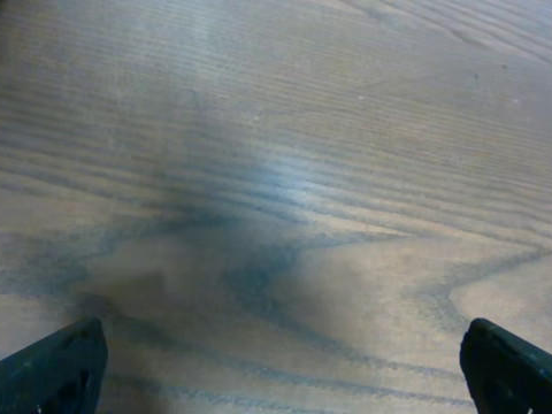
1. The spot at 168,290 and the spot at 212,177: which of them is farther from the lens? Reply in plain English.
Depth comparison of the spot at 168,290 and the spot at 212,177: the farther is the spot at 212,177.
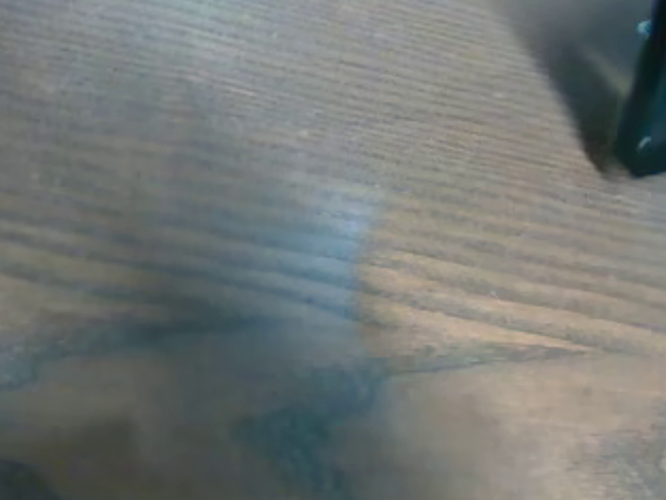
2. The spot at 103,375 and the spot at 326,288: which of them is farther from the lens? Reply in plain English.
Depth comparison of the spot at 103,375 and the spot at 326,288: the farther is the spot at 326,288.
